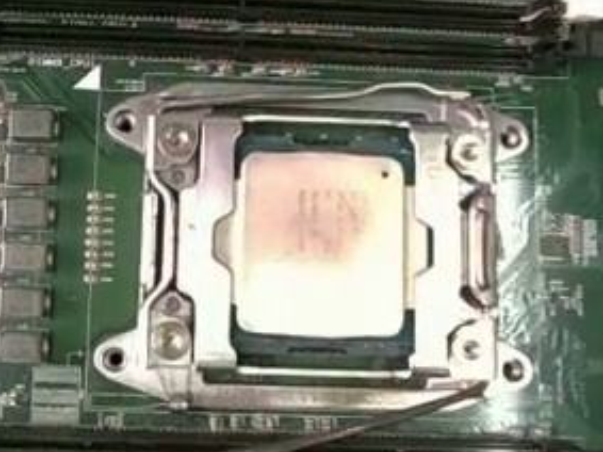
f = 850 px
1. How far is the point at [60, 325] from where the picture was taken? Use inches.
7.6 inches.
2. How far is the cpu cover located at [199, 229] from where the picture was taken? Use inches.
7.6 inches.
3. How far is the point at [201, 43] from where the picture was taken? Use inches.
7.9 inches.
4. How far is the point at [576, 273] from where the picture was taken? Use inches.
8.4 inches.
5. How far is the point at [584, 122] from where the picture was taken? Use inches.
8.6 inches.
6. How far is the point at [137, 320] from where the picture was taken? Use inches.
7.7 inches.
